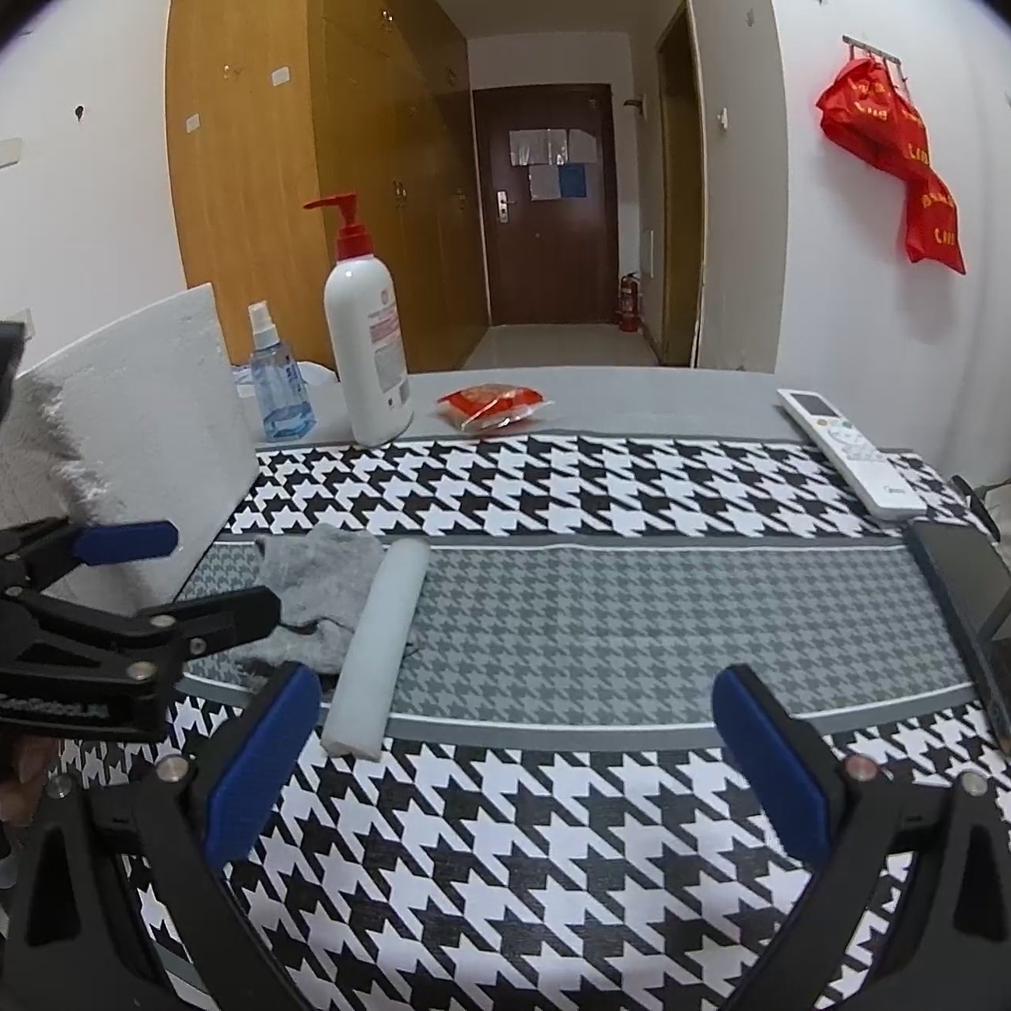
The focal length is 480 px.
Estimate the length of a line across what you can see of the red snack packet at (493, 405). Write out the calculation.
Actual span ≈ 7.8 cm
Endpoints: (446, 415), (542, 396)
Span in pixels = √((542 − 446)² + (415 − 396)²) = 98 px
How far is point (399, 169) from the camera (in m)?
1.538
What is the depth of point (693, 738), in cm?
15.6
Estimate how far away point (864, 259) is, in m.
0.864
